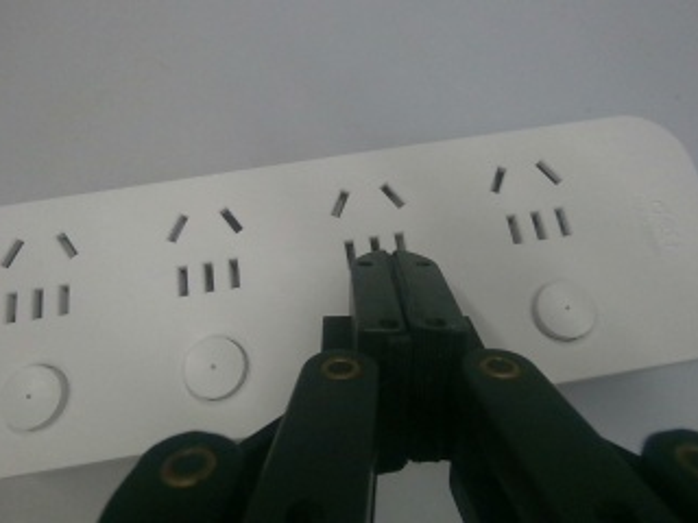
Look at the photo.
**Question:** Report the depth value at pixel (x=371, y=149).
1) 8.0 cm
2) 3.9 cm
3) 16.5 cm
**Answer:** 3

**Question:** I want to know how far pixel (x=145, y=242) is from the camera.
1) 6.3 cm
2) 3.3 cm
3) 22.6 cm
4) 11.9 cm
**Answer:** 4

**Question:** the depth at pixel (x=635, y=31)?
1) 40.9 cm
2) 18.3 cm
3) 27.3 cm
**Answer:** 2

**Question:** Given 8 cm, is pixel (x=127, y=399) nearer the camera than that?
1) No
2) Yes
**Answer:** 1

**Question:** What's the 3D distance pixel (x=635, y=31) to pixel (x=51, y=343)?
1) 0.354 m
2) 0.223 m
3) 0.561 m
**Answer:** 2

